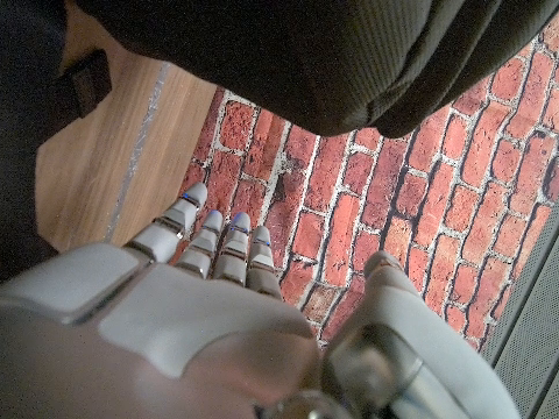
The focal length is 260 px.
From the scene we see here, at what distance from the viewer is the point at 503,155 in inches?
25.33

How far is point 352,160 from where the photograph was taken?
57.7cm

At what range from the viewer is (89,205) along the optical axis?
212mm

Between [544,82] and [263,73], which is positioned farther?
[544,82]

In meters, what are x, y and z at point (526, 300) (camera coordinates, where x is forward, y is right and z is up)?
(1.305, 1.184, -0.409)

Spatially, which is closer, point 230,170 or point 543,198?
point 230,170

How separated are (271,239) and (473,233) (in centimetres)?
49.0

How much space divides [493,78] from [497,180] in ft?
0.704

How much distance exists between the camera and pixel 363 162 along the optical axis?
584mm

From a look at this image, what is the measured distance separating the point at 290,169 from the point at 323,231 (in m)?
0.139

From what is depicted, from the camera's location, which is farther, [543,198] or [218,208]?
[543,198]

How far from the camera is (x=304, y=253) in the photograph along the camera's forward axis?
54.1cm

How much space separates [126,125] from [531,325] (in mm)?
1749

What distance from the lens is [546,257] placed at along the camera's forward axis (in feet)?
4.299

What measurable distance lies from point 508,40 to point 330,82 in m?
0.080

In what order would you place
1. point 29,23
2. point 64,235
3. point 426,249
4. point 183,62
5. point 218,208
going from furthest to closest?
point 426,249 > point 218,208 > point 64,235 > point 183,62 > point 29,23

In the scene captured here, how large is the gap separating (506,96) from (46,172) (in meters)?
0.840

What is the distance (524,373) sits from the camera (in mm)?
1202

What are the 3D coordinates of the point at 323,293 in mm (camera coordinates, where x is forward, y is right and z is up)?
(564, 93, -171)

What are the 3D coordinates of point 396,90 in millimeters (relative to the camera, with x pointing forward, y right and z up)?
(105, 45, 42)

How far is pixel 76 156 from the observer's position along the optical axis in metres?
0.174

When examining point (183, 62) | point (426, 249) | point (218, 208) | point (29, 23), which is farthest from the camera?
point (426, 249)

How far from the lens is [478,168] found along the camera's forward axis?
63.5 cm
